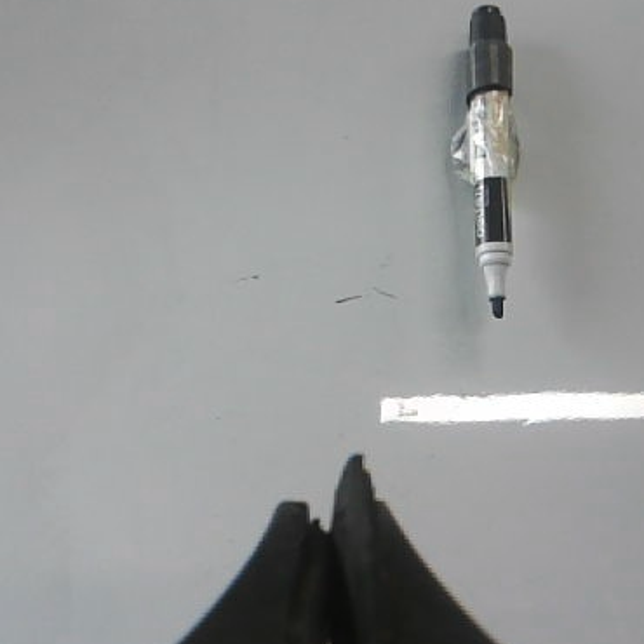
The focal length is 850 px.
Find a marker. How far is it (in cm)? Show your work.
Position in the image: (491, 127)
Edges: (469, 163), (517, 160)
Apparent size = sqrt((517 - 469)**2 + (163 - 160)**2) = 48 px
Physical size ~ 2.0 cm
Distance = focal length * physical size / apparent size = 850 * 2.0 / 48 = 35.4 cm
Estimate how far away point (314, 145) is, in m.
0.382
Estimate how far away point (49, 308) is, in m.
0.370
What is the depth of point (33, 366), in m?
0.366
